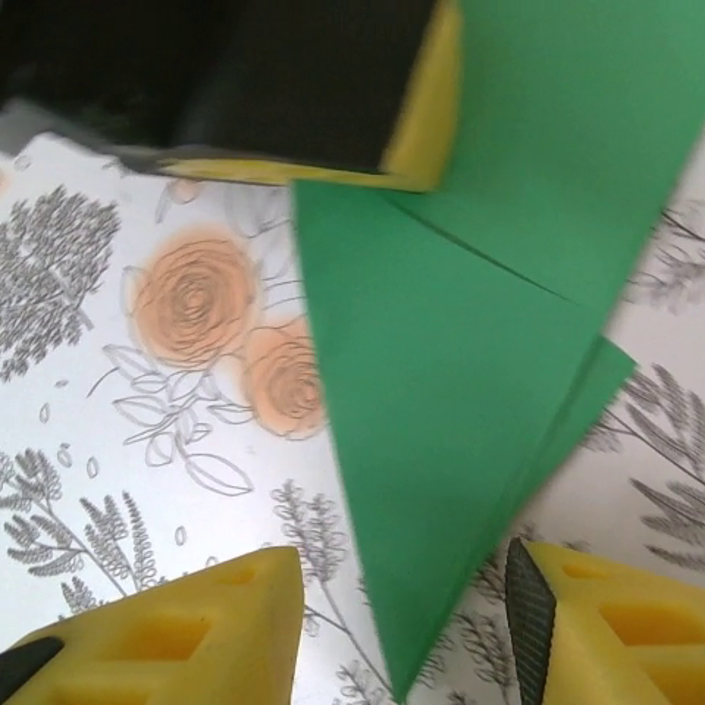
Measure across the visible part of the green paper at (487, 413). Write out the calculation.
True size ≈ 5.9 cm
Opposite edges: (335, 444), (574, 396)
Apparent size = sqrt((574 - 335)^2 + (444 - 396)^2) = 244 px
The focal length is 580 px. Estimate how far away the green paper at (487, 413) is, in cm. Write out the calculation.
Depth = focal length * true size / apparent size = 580 * 5.9 / 244 = 14.0 cm
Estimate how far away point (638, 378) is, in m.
0.130
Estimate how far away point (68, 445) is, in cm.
16.2
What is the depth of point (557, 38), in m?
0.153
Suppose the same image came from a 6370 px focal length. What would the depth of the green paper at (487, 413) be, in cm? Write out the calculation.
Depth = focal length * true size / apparent size = 6370 * 5.9 / 244 = 154.0 cm
